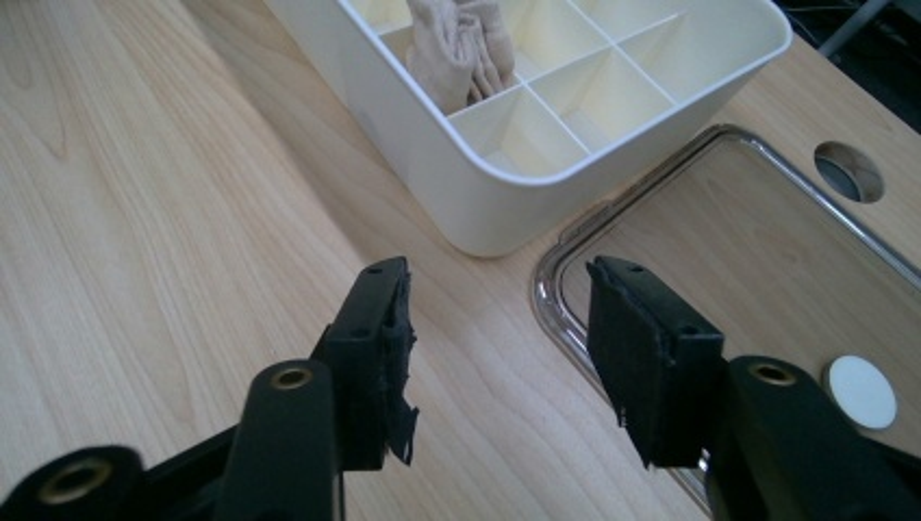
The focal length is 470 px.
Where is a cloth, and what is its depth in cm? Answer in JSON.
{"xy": [461, 48], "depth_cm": 20.2}
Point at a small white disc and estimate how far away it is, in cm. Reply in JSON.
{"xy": [859, 387], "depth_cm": 23.2}
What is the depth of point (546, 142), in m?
0.228
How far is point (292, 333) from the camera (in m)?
0.204
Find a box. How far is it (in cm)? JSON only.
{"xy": [631, 66], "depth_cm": 24.5}
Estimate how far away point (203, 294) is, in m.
0.205
